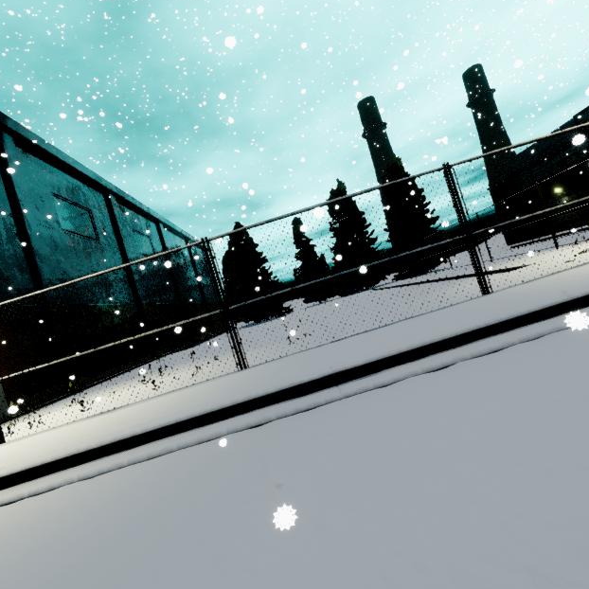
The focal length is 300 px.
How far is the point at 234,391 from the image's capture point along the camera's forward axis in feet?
15.9

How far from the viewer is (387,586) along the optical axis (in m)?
1.36

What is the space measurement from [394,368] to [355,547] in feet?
9.05

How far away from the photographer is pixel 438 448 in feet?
7.33

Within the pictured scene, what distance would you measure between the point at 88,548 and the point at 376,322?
6.44 meters

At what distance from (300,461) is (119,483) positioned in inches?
86.8

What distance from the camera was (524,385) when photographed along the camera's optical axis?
2753mm

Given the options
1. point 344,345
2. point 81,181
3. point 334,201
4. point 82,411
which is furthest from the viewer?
point 81,181

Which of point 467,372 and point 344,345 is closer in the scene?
point 467,372

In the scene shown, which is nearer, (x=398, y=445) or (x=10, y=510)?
(x=398, y=445)

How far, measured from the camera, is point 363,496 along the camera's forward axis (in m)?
1.98

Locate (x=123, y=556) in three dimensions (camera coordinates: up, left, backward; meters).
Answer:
(-1.83, 1.19, -2.11)

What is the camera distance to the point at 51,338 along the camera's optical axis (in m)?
16.4

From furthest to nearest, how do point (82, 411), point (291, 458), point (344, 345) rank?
point (82, 411) > point (344, 345) > point (291, 458)

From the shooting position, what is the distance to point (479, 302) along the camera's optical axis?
600cm

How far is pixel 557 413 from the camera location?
2.23m

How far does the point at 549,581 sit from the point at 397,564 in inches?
23.6

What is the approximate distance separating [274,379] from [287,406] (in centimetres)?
94

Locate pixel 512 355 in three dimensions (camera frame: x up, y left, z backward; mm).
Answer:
(-714, -2539, -3506)

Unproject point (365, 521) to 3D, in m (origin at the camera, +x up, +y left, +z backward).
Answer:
(-1.33, -0.42, -1.76)

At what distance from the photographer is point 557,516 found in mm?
1436

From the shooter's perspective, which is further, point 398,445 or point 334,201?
point 334,201

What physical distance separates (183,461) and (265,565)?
210cm
